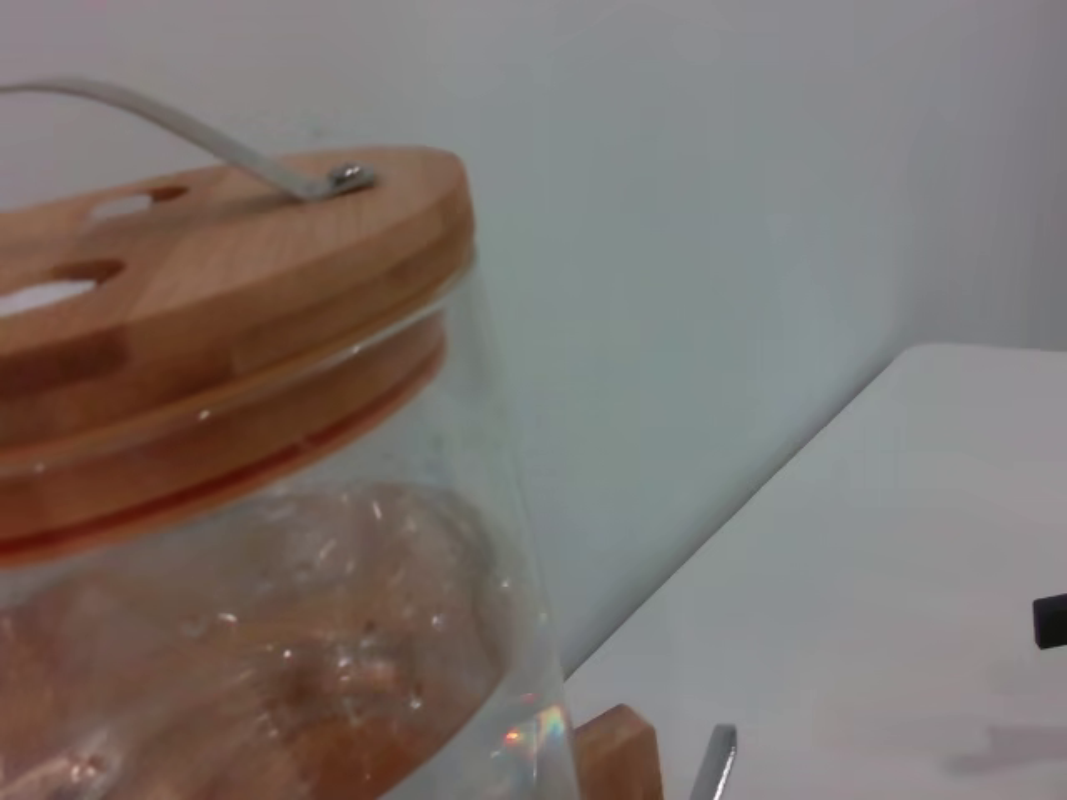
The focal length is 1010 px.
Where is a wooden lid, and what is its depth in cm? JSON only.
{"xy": [230, 284], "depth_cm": 15.0}
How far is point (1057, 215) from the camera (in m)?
1.067
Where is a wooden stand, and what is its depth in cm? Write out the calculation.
Location: (617, 750)
Endpoints: (577, 759), (657, 750)
Size in pixels = √((657 - 577)² + (759 - 750)²) = 81 px
Physical size ≈ 2.5 cm
Distance = focal length × physical size / size in pixels = 1010 × 2.5 / 81 = 31.2 cm
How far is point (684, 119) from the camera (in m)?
0.562
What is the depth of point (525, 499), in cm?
51.0
